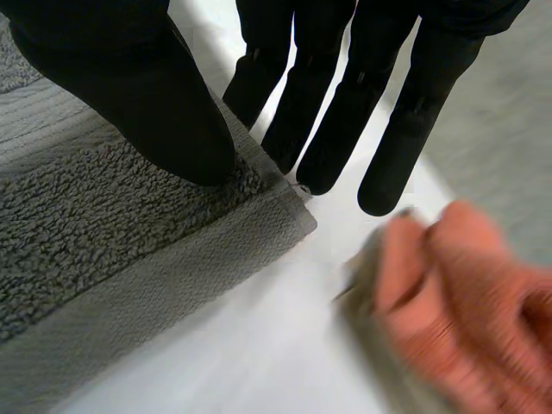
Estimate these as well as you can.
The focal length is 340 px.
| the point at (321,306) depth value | 24.4 centimeters |
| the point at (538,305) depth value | 16.1 centimeters |
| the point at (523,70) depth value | 46.3 centimeters |
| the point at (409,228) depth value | 28.8 centimeters |
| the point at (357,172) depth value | 38.2 centimeters |
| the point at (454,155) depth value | 55.1 centimeters |
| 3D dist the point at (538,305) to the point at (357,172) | 23.9 centimeters |
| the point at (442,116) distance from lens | 53.9 centimeters |
